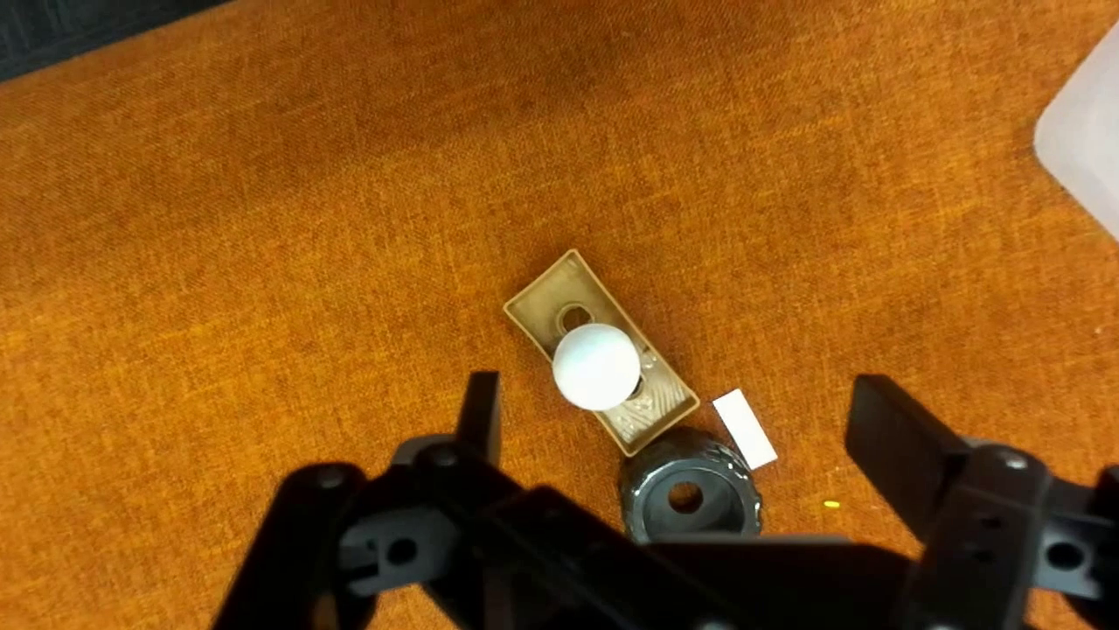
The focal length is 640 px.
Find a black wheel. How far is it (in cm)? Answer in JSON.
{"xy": [712, 508], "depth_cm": 28.9}
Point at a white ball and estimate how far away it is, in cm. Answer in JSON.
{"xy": [596, 367], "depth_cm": 26.0}
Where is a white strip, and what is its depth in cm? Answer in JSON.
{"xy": [746, 429], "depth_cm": 29.8}
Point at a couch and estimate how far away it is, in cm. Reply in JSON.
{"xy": [261, 262], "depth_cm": 29.3}
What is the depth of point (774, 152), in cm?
28.1
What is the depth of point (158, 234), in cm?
29.4
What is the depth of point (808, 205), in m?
0.284
